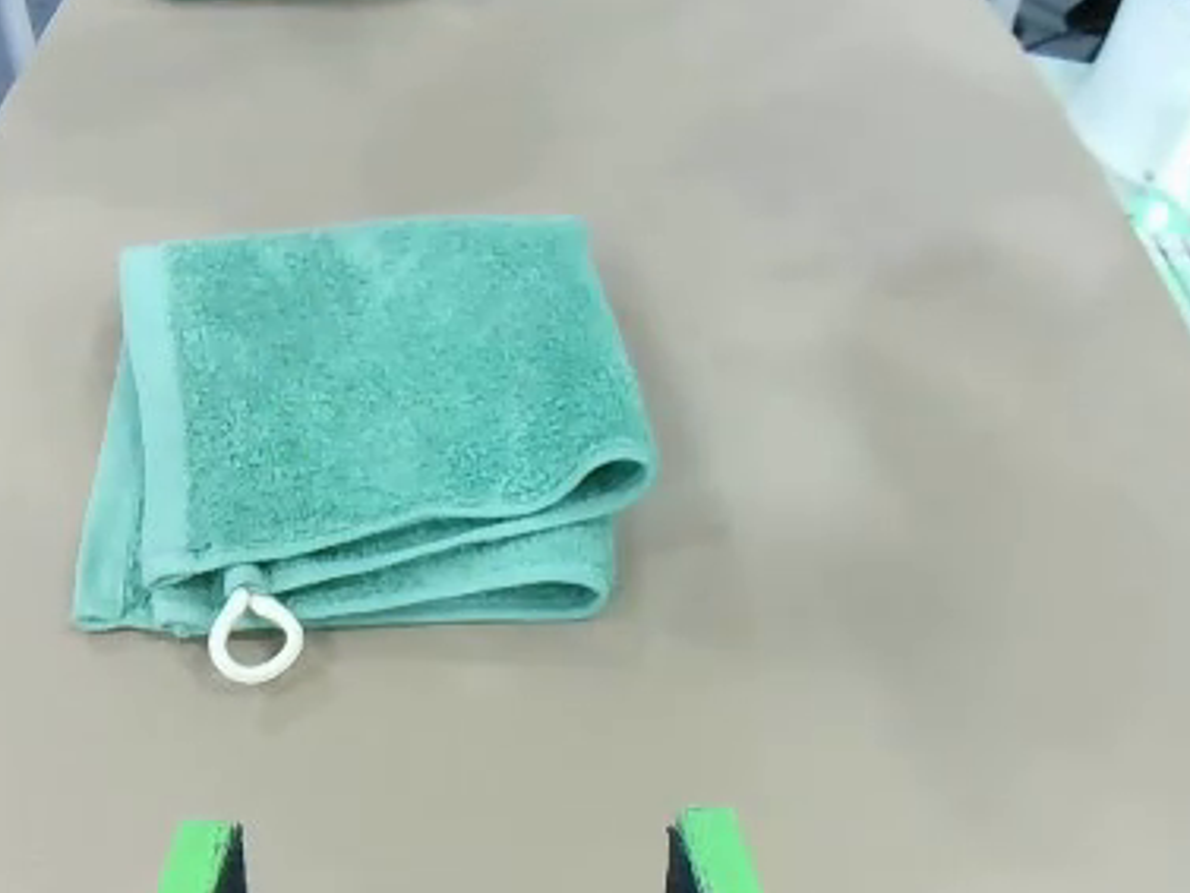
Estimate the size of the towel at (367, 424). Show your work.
Real size: about 19.9 cm
Opposite edges: (107, 436), (643, 412)
Apparent size = sqrt((643 - 107)^2 + (436 - 412)^2) = 537 px
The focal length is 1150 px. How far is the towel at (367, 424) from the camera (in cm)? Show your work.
Distance = focal length * real size / apparent size = 1150 * 19.9 / 537 = 42.6 cm
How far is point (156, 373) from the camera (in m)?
0.413
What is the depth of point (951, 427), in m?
0.419
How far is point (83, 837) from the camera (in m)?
0.329
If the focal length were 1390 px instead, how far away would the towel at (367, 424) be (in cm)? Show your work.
Distance = focal length * real size / apparent size = 1390 * 19.9 / 537 = 51.5 cm
